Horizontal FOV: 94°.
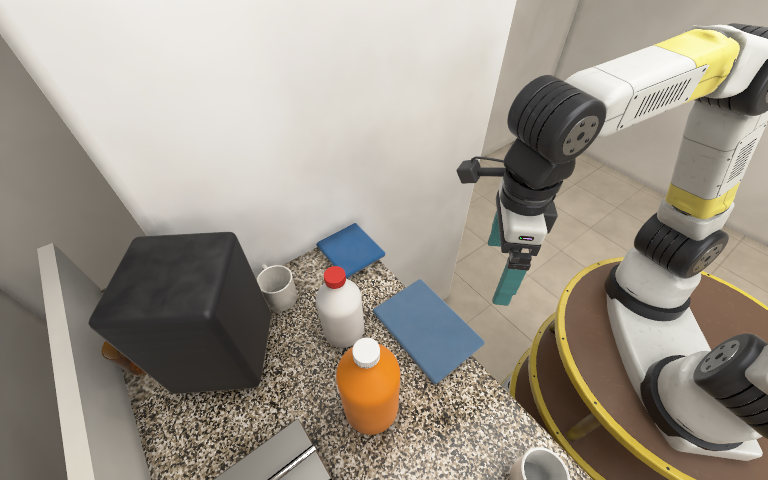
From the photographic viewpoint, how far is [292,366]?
2.603 feet

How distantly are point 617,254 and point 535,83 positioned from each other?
221.4 centimetres

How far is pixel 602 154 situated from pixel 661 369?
252.6 centimetres

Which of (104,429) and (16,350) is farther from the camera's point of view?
(16,350)

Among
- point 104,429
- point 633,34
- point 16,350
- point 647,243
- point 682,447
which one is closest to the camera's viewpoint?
point 104,429

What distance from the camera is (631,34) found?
2.281 meters

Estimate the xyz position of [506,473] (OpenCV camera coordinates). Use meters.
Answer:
(0.225, 0.429, 0.655)

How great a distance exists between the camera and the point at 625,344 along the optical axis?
2.580 ft

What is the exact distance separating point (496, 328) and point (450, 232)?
668 mm

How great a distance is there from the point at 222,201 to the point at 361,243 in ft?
1.286

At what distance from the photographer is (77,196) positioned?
1293 mm

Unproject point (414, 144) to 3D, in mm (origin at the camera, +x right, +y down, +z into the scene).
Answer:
(88, -275, 1026)

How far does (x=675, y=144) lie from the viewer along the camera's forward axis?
2.358 m

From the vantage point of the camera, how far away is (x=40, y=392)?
1.222 m

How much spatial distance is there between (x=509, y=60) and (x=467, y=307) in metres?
1.647

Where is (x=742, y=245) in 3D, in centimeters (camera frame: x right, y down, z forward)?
(223.3, 3.4, 222.2)

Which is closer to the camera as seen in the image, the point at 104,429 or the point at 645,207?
the point at 104,429

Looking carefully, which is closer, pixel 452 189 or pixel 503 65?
pixel 452 189

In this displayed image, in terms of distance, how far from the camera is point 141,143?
59.7 cm

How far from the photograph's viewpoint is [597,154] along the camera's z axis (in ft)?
9.198

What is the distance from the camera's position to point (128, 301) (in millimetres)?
557

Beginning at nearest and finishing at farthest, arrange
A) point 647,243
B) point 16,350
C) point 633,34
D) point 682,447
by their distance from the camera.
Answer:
point 682,447 < point 647,243 < point 16,350 < point 633,34

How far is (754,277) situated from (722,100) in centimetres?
231.6
